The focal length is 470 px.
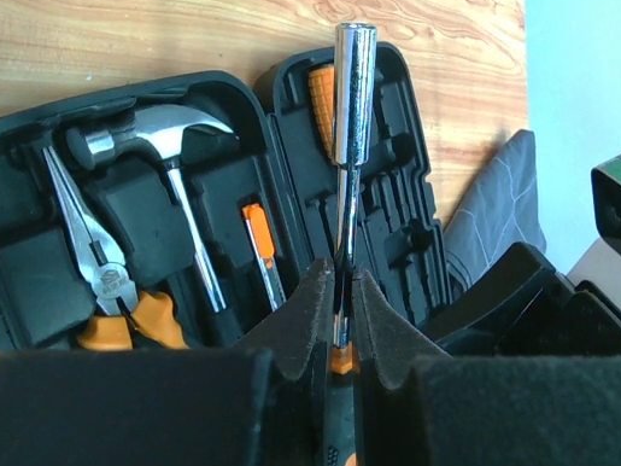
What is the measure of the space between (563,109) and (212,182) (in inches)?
23.58

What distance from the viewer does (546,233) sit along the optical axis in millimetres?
690

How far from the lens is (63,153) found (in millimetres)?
194

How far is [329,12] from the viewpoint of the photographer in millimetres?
331

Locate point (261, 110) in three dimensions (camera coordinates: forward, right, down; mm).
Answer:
(247, -26, -64)

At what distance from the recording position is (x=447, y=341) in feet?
0.656

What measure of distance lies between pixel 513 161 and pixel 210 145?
0.400 m

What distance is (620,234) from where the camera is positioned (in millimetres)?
179

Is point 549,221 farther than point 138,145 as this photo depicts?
Yes

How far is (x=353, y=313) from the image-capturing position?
0.105 m

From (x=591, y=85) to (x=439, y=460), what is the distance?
0.732 meters

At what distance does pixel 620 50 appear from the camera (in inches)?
22.99

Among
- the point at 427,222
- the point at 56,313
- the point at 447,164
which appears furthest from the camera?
the point at 447,164

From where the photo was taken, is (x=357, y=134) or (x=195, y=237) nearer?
(x=357, y=134)

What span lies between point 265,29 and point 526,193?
0.406 m

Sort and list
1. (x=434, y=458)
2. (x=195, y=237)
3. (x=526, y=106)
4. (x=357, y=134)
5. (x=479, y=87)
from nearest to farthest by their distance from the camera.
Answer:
(x=434, y=458) < (x=357, y=134) < (x=195, y=237) < (x=479, y=87) < (x=526, y=106)

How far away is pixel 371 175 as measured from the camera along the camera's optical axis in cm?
34.2

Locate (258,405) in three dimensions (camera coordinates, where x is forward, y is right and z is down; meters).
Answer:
(0.034, -0.004, 0.012)

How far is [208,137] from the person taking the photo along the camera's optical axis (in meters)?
0.245

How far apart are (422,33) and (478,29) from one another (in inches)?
5.06

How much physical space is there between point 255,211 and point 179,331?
0.231ft

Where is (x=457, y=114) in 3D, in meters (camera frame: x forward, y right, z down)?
(0.476, 0.153, -0.124)

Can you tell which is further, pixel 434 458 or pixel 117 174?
pixel 117 174
